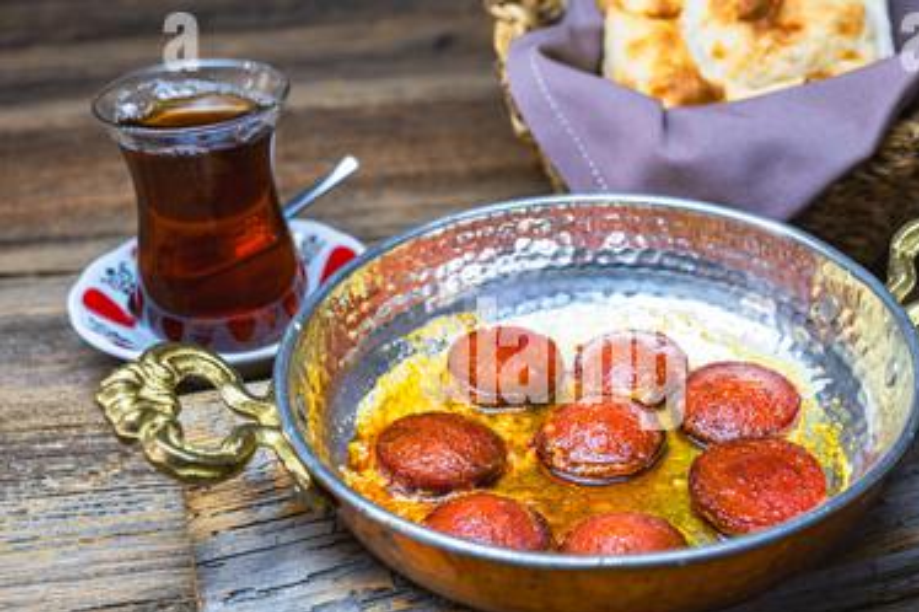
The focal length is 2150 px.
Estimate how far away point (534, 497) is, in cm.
62.8
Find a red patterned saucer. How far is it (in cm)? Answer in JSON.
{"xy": [124, 306], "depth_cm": 76.3}
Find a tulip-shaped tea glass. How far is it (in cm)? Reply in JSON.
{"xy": [207, 200], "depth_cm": 72.2}
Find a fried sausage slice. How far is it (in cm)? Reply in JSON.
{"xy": [755, 485], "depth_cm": 61.2}
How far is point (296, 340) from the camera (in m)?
0.629
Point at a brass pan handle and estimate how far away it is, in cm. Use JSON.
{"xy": [165, 433], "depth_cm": 58.1}
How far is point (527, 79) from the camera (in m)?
0.768
